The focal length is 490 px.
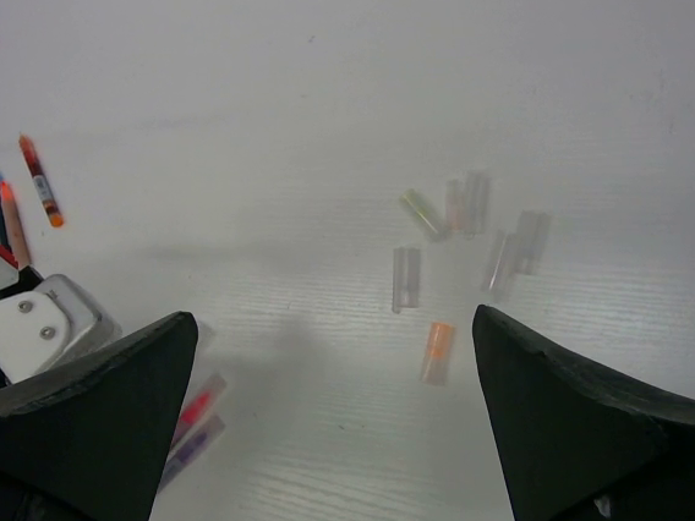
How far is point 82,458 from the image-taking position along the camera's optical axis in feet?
0.28

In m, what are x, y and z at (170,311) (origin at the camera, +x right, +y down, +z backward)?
(-0.140, 0.040, -0.383)

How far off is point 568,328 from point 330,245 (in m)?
0.17

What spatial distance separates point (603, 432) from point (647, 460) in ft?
0.04

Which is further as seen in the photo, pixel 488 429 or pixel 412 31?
pixel 412 31

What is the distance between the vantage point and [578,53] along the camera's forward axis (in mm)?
317

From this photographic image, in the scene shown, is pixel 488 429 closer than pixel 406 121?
Yes

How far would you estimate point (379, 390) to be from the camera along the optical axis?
0.32 meters

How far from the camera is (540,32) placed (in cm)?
32.8

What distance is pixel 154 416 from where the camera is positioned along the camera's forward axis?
0.12 metres

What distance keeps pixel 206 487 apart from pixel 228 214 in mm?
202

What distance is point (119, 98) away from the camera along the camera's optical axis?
0.45m

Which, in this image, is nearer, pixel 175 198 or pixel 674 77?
pixel 674 77

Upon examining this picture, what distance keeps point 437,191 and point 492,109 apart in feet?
0.22

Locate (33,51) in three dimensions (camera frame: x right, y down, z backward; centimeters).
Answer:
(-33.3, -22.1, -50.6)

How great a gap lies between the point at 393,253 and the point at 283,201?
9.7 centimetres

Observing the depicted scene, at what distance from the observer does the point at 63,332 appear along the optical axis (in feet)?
0.70

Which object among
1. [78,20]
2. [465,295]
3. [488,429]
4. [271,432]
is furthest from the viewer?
[78,20]

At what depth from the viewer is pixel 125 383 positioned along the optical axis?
10.4 centimetres

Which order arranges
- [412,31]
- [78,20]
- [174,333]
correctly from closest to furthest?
[174,333]
[412,31]
[78,20]

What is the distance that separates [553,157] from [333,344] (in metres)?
0.19

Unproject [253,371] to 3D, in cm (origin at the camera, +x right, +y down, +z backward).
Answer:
(-6.7, 8.0, -34.9)

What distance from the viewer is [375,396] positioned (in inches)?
12.45
